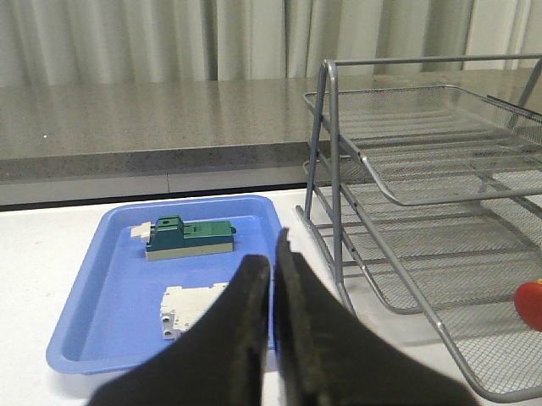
> Of pixel 437,323 and pixel 349,144, which has the smaller depth?
pixel 437,323
> Which object lies further away from the lens, the blue tray seen at 94,331 or pixel 344,46?
pixel 344,46
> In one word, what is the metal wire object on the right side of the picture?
Rack
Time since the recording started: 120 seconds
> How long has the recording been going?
120 seconds
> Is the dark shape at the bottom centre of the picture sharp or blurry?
Blurry
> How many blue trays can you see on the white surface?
One
